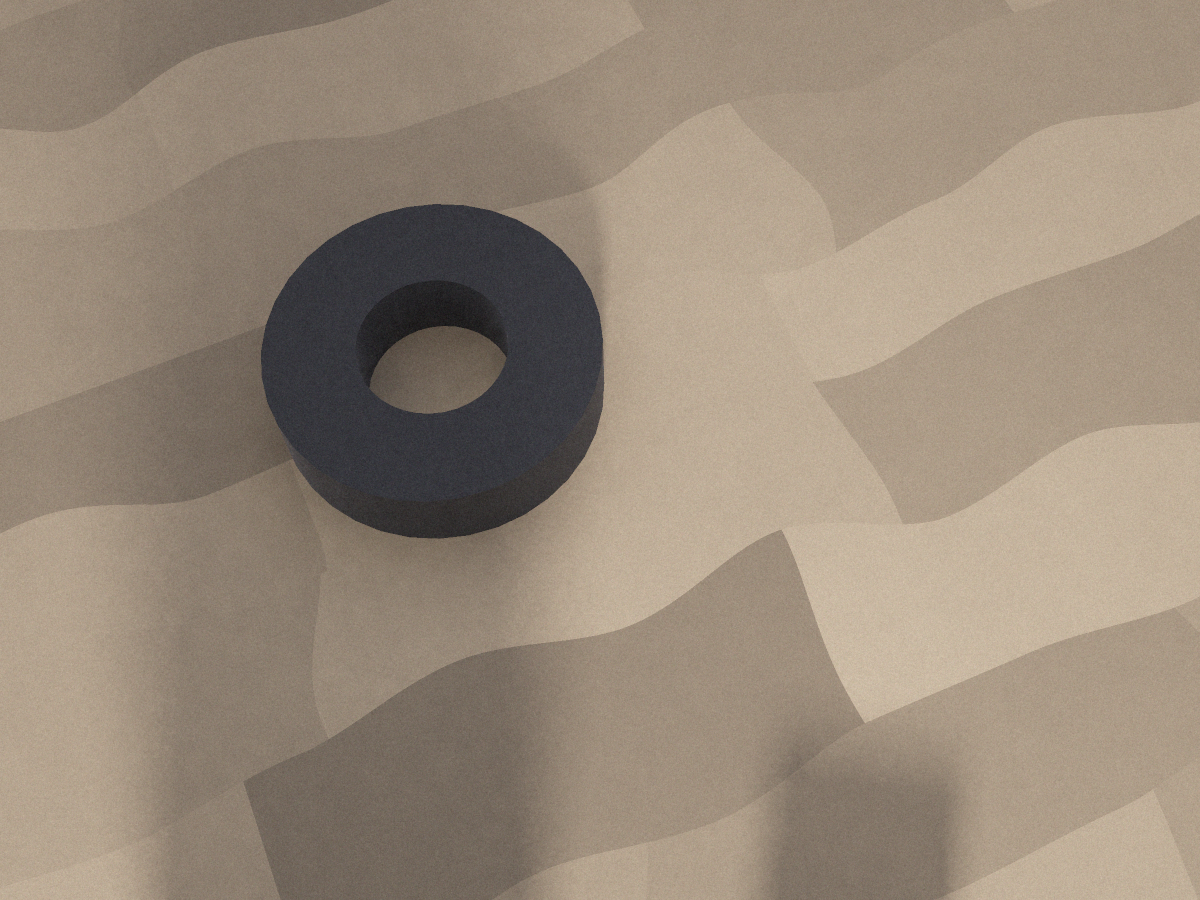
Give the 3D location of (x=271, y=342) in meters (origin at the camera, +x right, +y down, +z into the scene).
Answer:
(-0.069, -0.022, 0.319)

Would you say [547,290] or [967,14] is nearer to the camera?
[547,290]

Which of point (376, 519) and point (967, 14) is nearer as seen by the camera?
point (376, 519)

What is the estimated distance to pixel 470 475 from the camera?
0.305m

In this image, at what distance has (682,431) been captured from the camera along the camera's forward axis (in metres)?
0.330

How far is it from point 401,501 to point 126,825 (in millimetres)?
81

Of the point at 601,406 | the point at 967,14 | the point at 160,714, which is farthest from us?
the point at 967,14

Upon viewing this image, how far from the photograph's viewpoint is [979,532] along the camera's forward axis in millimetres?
318

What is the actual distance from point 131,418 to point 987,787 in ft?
0.640

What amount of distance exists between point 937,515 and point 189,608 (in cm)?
15.6

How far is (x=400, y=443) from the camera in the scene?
0.308m

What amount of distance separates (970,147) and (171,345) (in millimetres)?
191

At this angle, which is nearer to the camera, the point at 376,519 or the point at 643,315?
the point at 376,519

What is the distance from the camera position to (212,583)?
316 millimetres

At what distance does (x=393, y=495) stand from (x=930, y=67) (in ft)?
0.568

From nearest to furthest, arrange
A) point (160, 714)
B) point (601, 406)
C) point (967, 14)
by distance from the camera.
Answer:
point (160, 714), point (601, 406), point (967, 14)

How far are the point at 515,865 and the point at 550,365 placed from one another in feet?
0.328

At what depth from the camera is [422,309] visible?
0.335m

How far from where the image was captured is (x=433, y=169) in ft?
1.185

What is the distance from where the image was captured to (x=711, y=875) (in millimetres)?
288

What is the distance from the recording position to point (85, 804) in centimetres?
29.6

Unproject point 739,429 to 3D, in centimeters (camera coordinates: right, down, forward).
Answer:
(3.0, -0.4, 33.0)

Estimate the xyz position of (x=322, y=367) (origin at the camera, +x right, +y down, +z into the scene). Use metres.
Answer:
(-0.057, -0.017, 0.316)
